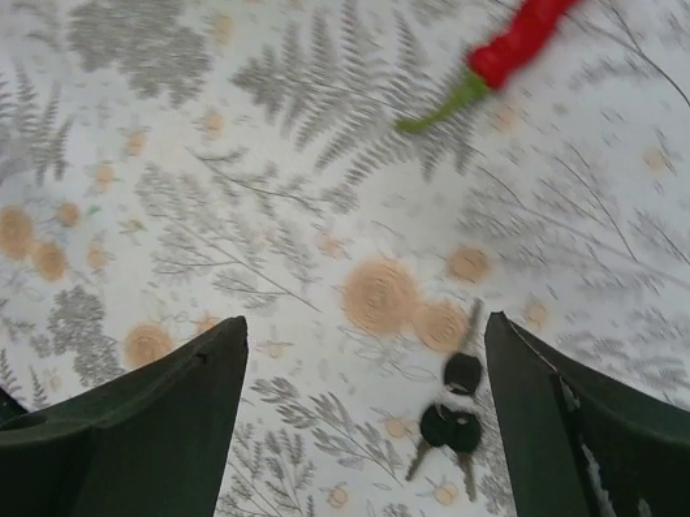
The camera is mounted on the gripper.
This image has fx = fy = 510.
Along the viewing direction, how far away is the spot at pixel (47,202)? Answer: It's roughly 38.2cm from the lens.
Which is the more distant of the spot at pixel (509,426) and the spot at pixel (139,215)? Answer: That's the spot at pixel (139,215).
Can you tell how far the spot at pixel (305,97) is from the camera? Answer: 30.7cm, roughly.
